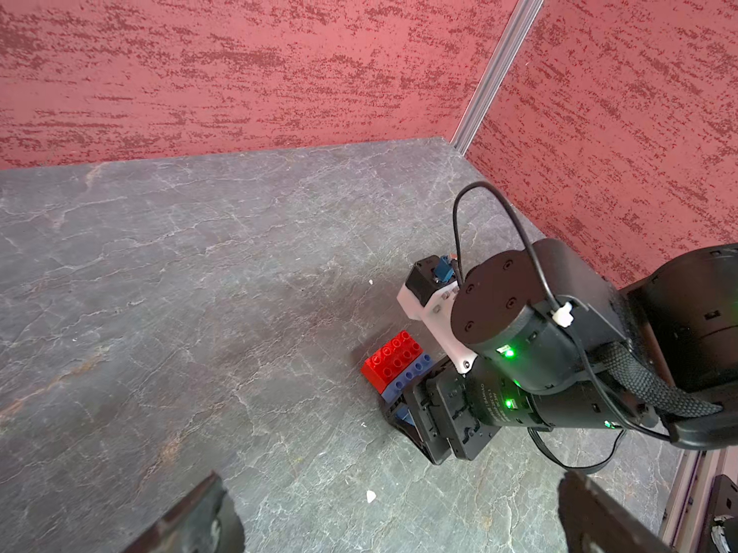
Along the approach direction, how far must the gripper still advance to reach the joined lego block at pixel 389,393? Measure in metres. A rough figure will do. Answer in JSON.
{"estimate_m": 0.19}
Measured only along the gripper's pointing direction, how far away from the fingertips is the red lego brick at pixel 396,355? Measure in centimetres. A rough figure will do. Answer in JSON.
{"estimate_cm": 23}
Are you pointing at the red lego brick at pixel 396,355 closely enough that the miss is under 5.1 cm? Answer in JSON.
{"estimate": false}
